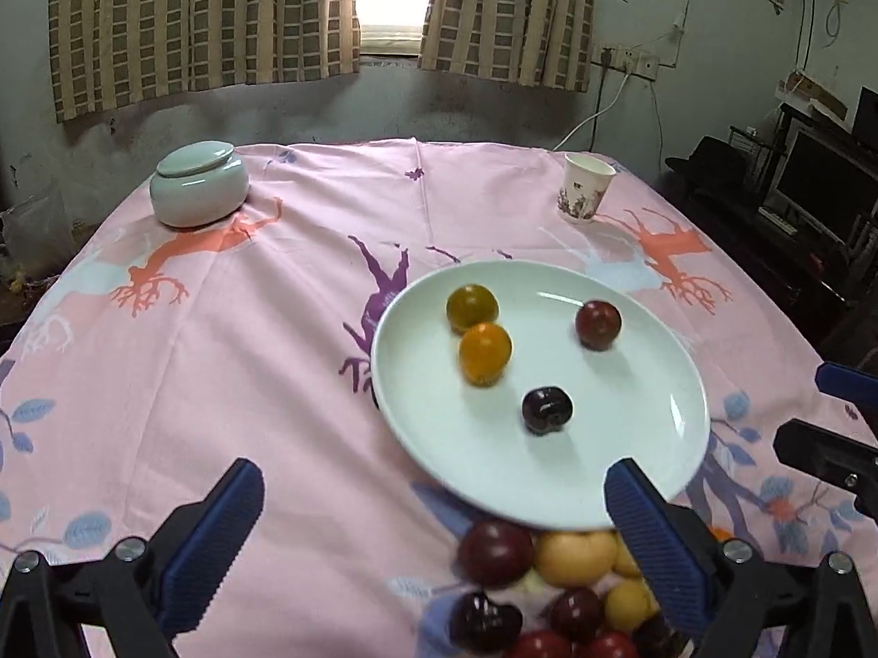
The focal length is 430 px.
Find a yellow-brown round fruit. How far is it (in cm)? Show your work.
Pixel: (472, 305)
Endpoints: (446, 316), (494, 297)
Apparent size = √((494 - 446)² + (316 - 297)²) = 52 px
Real size ≈ 4.0 cm
Depth = focal length · real size / apparent size = 430 · 4.0 / 52 = 33.1 cm
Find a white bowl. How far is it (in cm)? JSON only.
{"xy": [199, 184], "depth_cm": 43.6}
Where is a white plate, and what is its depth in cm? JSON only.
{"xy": [637, 395], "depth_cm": 31.2}
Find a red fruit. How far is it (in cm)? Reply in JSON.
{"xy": [537, 657], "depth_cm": 15.6}
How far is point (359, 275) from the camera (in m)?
0.41
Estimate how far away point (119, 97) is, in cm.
77.2
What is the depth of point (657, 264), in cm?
46.3
